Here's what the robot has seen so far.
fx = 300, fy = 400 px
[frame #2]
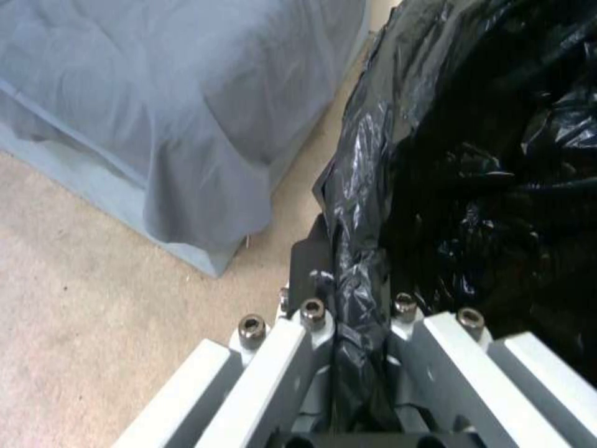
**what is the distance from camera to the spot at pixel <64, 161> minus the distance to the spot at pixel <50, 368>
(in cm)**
Around 9.2 centimeters

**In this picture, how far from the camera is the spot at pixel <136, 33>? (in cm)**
Around 41.3 centimeters

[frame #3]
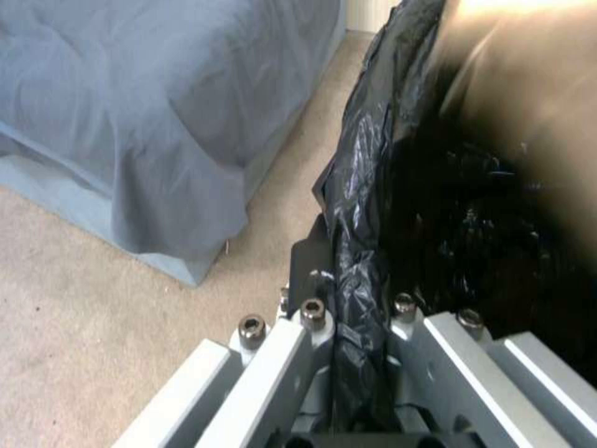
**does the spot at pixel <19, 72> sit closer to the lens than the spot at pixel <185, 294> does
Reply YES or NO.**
YES

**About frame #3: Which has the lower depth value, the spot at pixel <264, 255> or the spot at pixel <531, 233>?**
The spot at pixel <531, 233>

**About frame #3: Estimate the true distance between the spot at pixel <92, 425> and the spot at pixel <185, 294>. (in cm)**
Around 19.6 centimeters

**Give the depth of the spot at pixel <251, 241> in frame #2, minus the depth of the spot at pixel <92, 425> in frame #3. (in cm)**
15.6 centimeters

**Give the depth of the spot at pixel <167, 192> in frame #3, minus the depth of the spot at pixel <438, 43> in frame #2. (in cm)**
25.4 centimeters

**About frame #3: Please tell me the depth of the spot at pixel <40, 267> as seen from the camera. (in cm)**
Around 62.5 centimeters

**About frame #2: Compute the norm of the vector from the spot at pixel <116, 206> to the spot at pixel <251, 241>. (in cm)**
Around 27.9 centimeters

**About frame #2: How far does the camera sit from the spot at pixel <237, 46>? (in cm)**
Around 39.9 centimeters

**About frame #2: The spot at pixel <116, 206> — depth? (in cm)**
Around 60.8 centimeters

